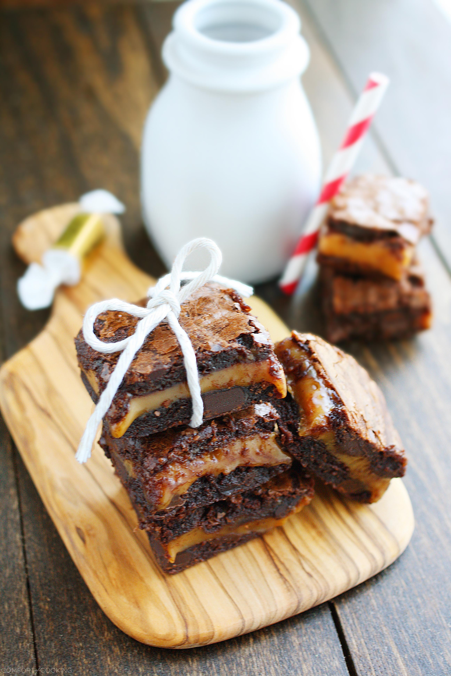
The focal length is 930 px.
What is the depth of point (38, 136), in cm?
51.5
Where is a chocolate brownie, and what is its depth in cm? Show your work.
Position in the image: (164, 368)
Opposite edges: (85, 385), (272, 344)
Size in the image = √((272 − 85)² + (385 − 344)²) = 191 px
Physical size ≈ 5.9 cm
Depth = focal length × physical size / size in the image = 930 × 5.9 / 191 = 28.7 cm
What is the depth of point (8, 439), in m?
0.366
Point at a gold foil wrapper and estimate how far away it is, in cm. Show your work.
Position in the image: (82, 234)
Opposite edges: (52, 248), (101, 218)
Size in the image = √((101 − 52)² + (248 − 218)²) = 57 px
Physical size ≈ 2.7 cm
Depth = focal length × physical size / size in the image = 930 × 2.7 / 57 = 44.1 cm
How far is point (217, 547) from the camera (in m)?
0.325
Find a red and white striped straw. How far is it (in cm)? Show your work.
Position in the image: (335, 176)
Opposite edges: (284, 292), (380, 73)
Size in the image = √((380 − 284)² + (292 − 73)²) = 239 px
Physical size ≈ 10.3 cm
Depth = focal length × physical size / size in the image = 930 × 10.3 / 239 = 40.1 cm
